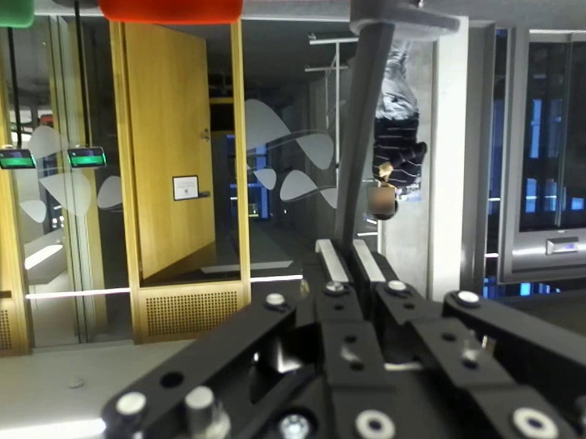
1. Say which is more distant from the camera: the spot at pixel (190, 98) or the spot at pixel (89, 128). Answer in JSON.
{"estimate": "spot at pixel (190, 98)"}
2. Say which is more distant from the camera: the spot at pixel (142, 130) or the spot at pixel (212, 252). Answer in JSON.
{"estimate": "spot at pixel (212, 252)"}
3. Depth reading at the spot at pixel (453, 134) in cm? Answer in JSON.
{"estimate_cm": 399}
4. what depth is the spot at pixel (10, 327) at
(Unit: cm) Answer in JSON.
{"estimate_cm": 351}
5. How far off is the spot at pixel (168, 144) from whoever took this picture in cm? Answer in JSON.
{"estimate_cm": 369}
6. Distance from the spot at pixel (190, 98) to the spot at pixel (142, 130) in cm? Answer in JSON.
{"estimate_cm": 64}
